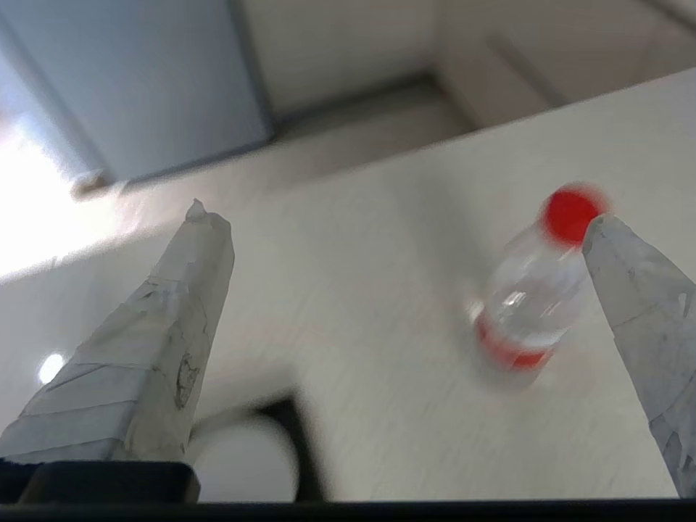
Compare the depth of the point at (249, 385) and the point at (502, 174). Which is farther? Answer in a sentence. Ranking the point at (249, 385) and the point at (502, 174) by depth, the farther comes out as the point at (502, 174).
What depth does the camera see the point at (692, 189) at? Answer in a sentence. The picture puts the point at (692, 189) at a depth of 49.9 cm.
How much distance separates the camera from the point at (43, 322)? Answer in a sentence. Relative to the camera, the point at (43, 322) sits at a depth of 46.1 cm.
Now determine: the point at (555, 130) or the point at (259, 355), which is farther from the camera? Answer in a sentence. Depth comparison of the point at (555, 130) and the point at (259, 355): the farther is the point at (555, 130).
Between the point at (259, 355) and the point at (692, 189), how far is it? Answer in a sentence. The distance of the point at (692, 189) from the point at (259, 355) is about 50.0 cm.
how far the point at (555, 130) from the point at (43, 322)
Answer in a sentence. A string stretched from the point at (555, 130) to the point at (43, 322) would measure 60.5 cm.
